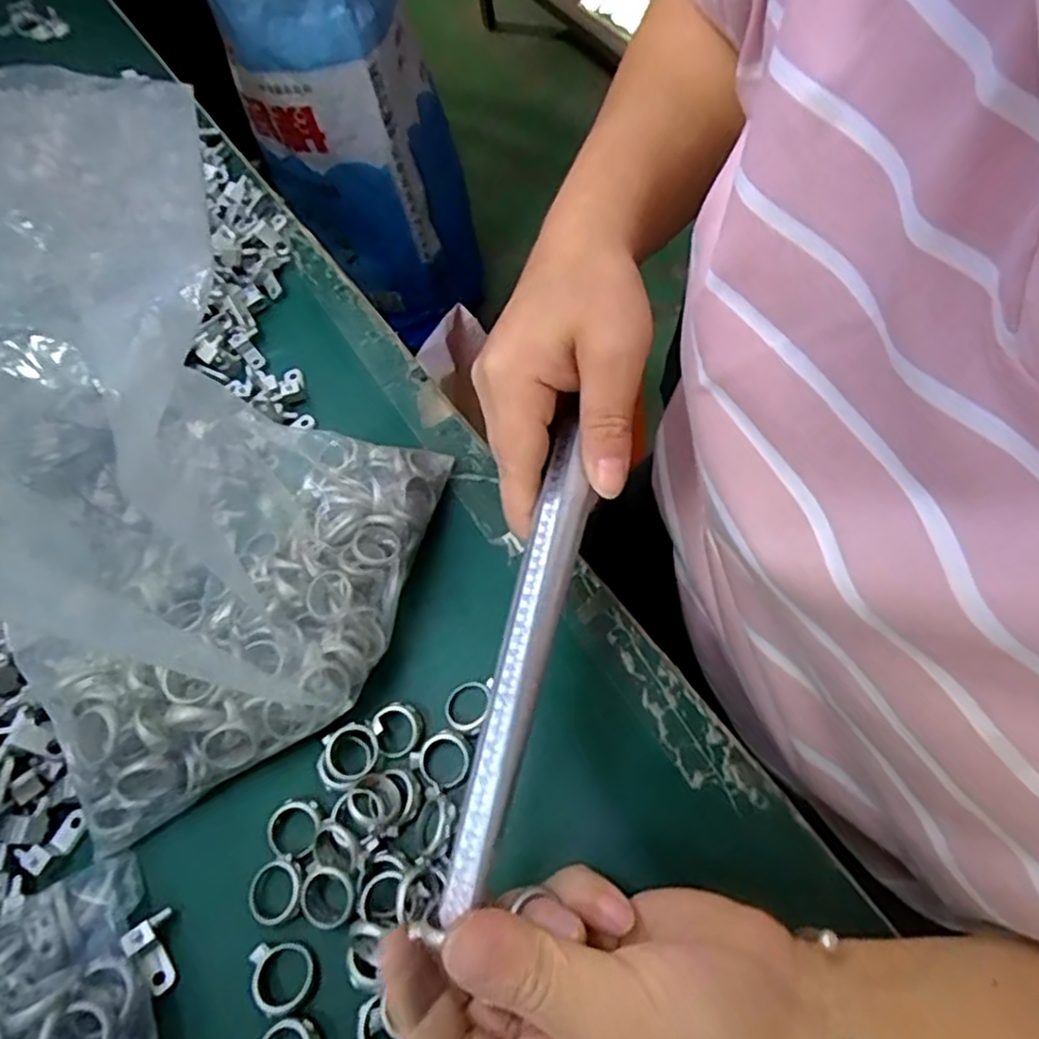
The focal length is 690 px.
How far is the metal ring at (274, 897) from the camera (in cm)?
26.0
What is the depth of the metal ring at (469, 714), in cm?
29.1
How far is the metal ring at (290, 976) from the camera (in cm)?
24.8
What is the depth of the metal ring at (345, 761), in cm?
28.0
